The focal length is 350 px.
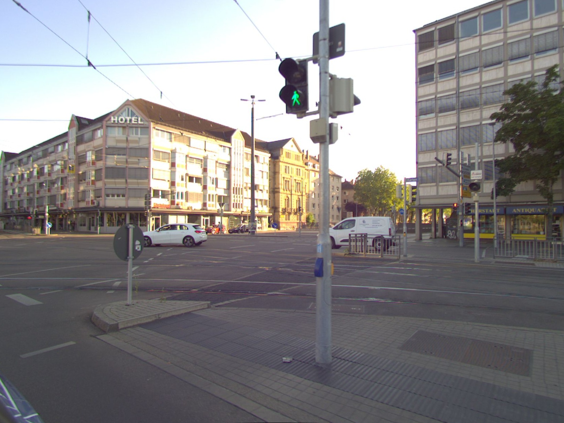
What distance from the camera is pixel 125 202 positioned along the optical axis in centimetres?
5241

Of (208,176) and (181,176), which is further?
(208,176)

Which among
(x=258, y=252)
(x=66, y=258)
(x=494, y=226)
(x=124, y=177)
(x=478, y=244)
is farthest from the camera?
(x=124, y=177)

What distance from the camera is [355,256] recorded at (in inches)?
624

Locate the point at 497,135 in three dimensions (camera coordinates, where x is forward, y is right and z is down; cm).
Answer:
(2586, 1584, -542)

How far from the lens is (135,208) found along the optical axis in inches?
2070

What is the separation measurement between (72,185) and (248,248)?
51.1 metres

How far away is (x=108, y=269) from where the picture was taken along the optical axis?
1102cm

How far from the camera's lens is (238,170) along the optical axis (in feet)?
225

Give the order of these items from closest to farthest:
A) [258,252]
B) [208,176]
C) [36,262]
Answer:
[36,262]
[258,252]
[208,176]

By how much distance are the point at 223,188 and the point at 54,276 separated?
185ft

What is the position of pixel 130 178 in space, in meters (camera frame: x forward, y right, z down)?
(52.52, -22.69, -4.79)

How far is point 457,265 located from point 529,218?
22.1 metres

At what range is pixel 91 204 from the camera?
54.9 metres

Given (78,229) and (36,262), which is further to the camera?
(78,229)

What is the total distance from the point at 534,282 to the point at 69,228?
65670 mm

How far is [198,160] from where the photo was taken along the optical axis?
62.1 m

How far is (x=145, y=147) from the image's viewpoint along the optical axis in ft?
173

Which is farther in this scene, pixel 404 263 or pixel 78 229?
pixel 78 229

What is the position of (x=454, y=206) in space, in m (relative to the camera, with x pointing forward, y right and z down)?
(29.10, 14.23, -0.45)

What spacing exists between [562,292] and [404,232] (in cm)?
816

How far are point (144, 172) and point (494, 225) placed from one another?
149 ft

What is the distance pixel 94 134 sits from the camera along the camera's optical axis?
54.8 meters
